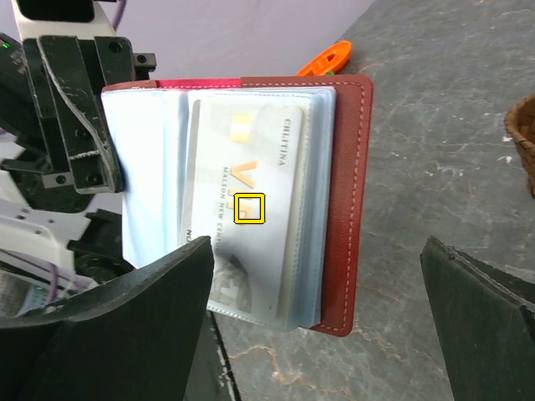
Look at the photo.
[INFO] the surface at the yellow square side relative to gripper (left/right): left
